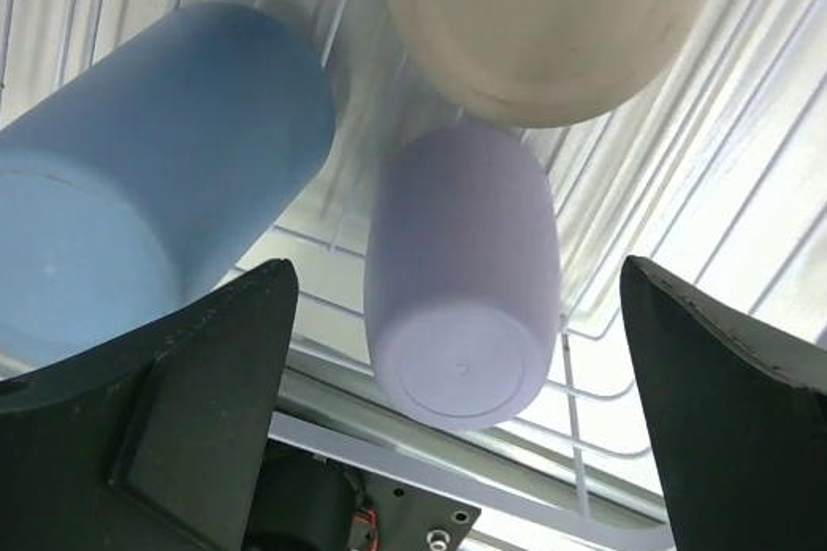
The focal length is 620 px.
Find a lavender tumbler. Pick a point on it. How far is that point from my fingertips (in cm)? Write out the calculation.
Where the fingertips would meet: pixel (455, 274), depth ≈ 14.9 cm
Lavender tumbler: pixel (463, 255), depth ≈ 18.6 cm
Forward = object depth − fingertip depth = 18.6 − 14.9 = 3.7 cm
Right of the fingertips ≈ 0.3 cm
Down from the fingertips ≈ -0.1 cm
Distance = √(forward² + right² + down²) = √(3.7² + 0.3² + (-0.1)²) = 3.7 cm
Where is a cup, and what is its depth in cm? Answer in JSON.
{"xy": [114, 201], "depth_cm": 13.6}
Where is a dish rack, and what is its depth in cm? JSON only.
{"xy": [780, 168], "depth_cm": 28.6}
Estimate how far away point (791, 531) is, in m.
0.07
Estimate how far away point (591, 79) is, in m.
0.12
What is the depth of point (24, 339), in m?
0.15
